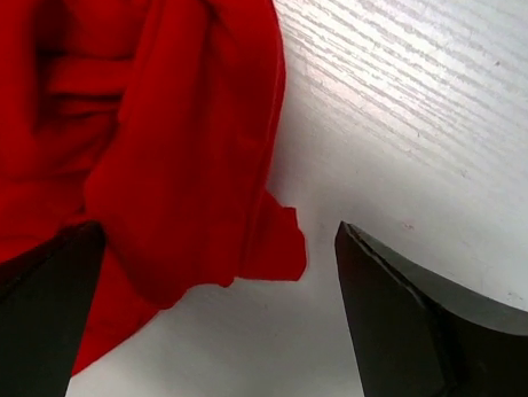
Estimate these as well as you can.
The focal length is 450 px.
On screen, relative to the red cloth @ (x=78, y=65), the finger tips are lower.
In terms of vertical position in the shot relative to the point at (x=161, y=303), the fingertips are further up.
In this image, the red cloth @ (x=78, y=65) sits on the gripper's left.
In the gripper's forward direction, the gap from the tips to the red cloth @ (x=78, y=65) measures 34 mm.
